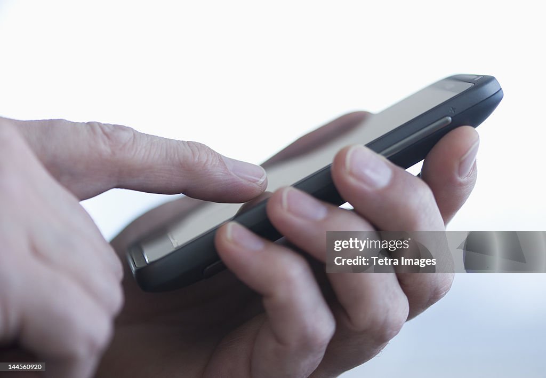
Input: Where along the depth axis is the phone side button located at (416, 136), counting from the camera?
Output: The phone side button located at (416, 136) sits about 0.179 m away.
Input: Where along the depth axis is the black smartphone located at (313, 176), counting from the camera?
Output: The black smartphone located at (313, 176) sits about 0.176 m away.
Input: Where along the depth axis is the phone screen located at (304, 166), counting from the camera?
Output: The phone screen located at (304, 166) sits about 0.199 m away.
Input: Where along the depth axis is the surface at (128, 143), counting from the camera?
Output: The surface at (128, 143) sits about 0.182 m away.
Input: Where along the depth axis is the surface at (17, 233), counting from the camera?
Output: The surface at (17, 233) sits about 0.133 m away.
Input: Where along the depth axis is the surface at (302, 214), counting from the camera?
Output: The surface at (302, 214) sits about 0.165 m away.
